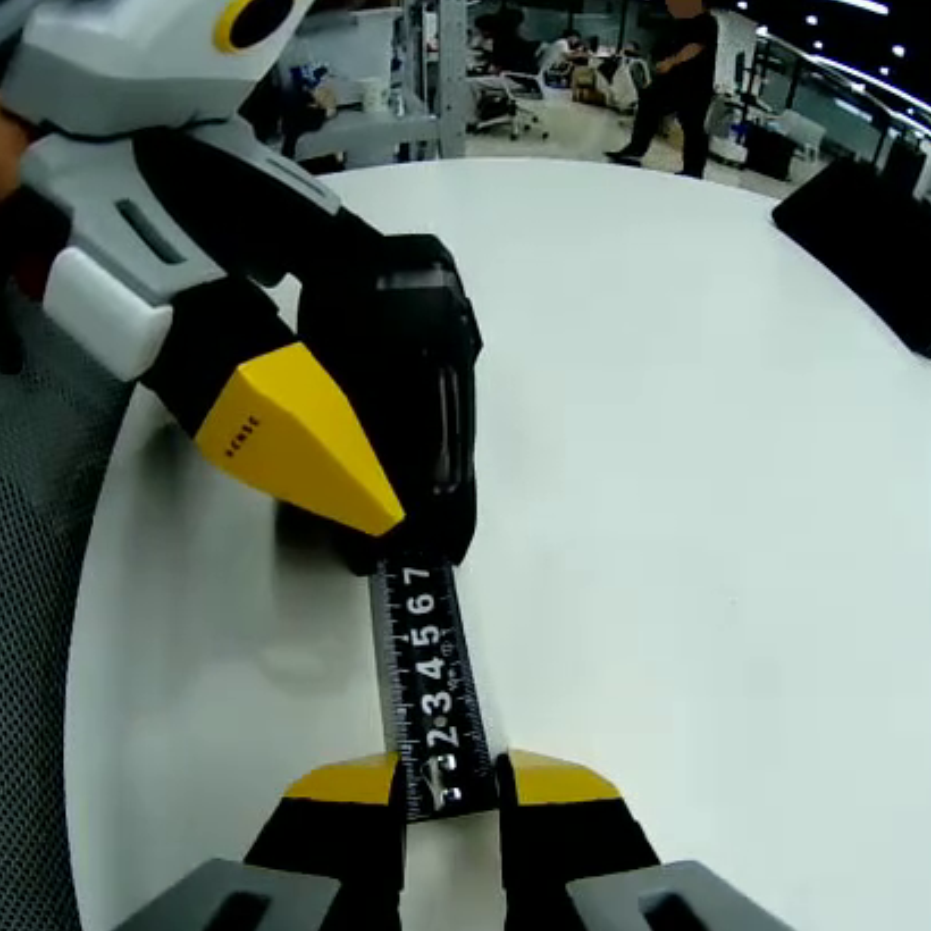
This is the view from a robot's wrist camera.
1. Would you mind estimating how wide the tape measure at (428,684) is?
23 millimetres
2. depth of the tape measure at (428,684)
119 millimetres
